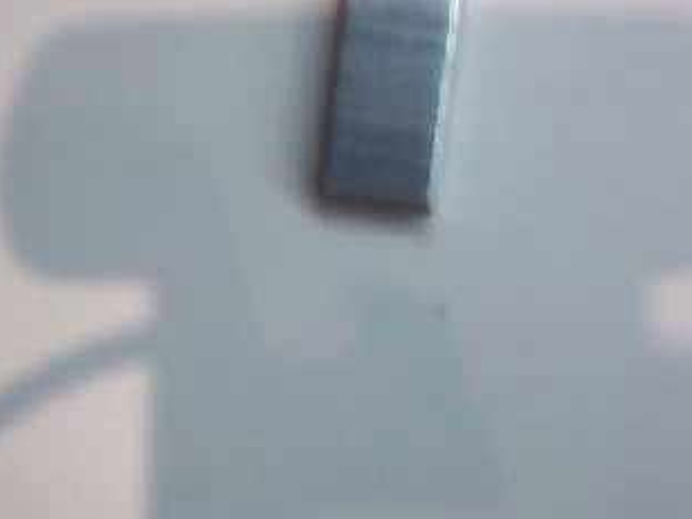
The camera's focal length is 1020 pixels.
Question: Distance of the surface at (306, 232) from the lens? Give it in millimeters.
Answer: around 111 mm

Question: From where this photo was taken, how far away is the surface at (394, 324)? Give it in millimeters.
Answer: around 110 mm

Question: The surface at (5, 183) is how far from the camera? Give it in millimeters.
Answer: around 110 mm

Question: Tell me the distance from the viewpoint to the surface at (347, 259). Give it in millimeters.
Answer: around 111 mm

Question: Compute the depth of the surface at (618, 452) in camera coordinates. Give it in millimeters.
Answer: around 111 mm

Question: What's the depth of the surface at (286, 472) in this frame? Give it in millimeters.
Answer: around 110 mm

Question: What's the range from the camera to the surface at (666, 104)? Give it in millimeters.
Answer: around 112 mm

